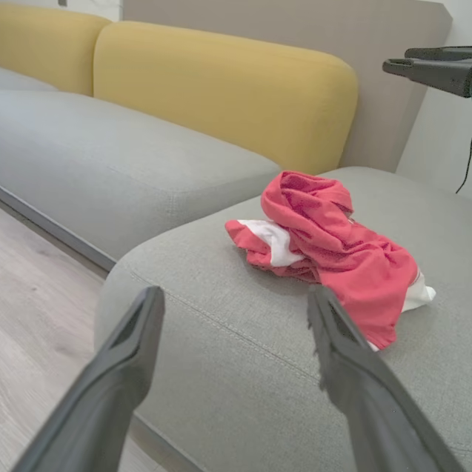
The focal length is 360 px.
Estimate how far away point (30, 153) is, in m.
1.027
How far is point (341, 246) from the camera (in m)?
0.436
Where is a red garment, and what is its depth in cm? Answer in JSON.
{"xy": [348, 258], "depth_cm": 43.4}
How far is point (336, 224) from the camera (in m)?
0.443
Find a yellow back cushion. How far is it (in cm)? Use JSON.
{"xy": [259, 92], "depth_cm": 120.9}
